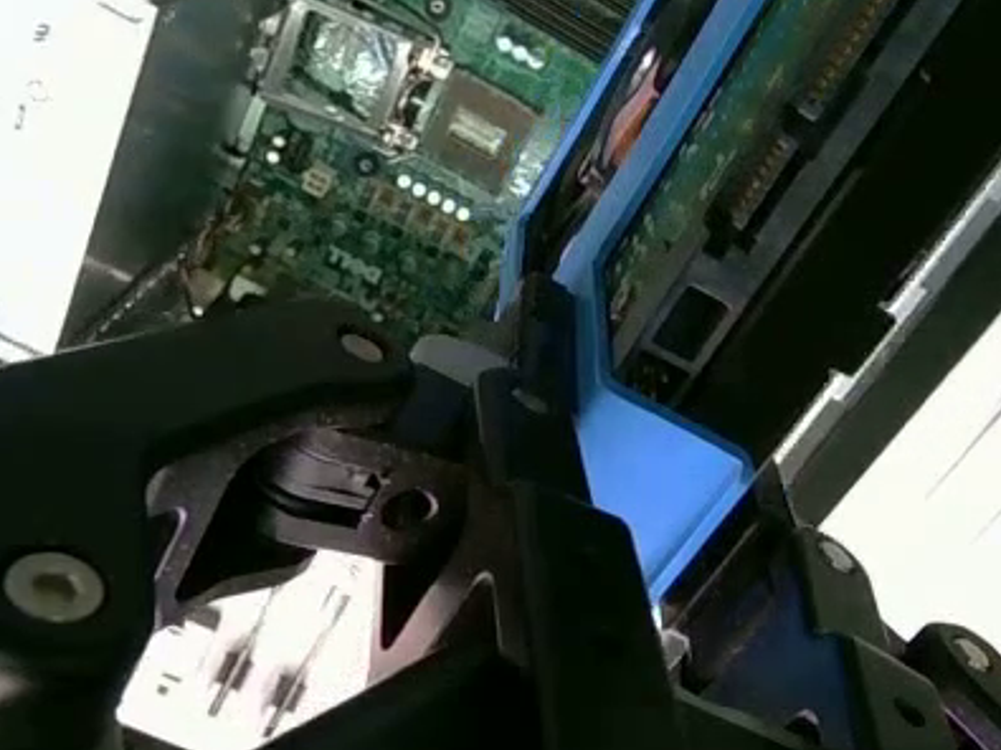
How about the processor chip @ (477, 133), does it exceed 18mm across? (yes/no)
Yes.
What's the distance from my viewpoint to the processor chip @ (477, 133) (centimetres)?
Approximately 43.7cm.
